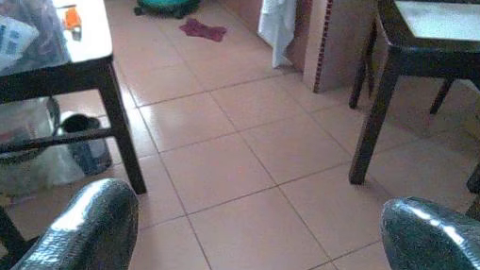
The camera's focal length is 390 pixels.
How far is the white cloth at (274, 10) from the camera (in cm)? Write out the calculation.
True size ≈ 12.1 cm
Opposite edges: (261, 9), (295, 12)
Size in the image = √((295 - 261)² + (12 - 9)²) = 34 px
Depth = focal length · true size / size in the image = 390 · 12.1 / 34 = 138.8 cm
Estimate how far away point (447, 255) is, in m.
0.075
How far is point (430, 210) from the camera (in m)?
0.085
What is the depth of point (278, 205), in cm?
103.1
